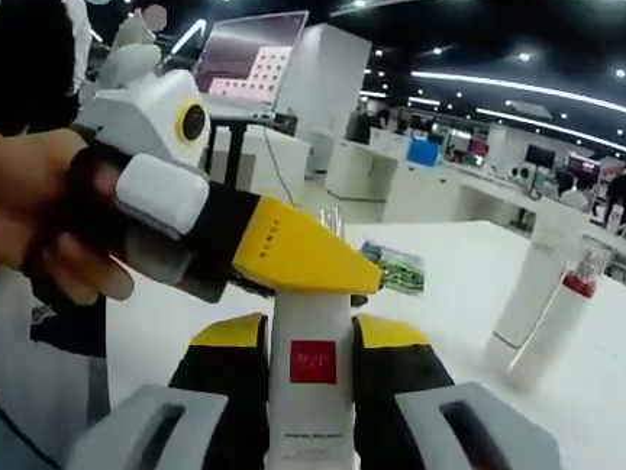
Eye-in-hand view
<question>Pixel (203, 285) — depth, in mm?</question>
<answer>The estimated depth of pixel (203, 285) from the camera is 155 mm.</answer>
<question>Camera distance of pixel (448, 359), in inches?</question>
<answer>From the viewpoint of this photo, pixel (448, 359) is 11.3 in away.</answer>
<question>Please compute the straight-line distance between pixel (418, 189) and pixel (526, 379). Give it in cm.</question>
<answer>From pixel (418, 189) to pixel (526, 379) it is 268.2 cm.</answer>
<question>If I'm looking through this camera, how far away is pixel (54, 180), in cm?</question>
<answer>Seen from the camera, pixel (54, 180) lies at a depth of 9.6 cm.</answer>
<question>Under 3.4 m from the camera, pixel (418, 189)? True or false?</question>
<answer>True</answer>
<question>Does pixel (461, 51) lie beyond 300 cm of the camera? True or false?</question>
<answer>True</answer>
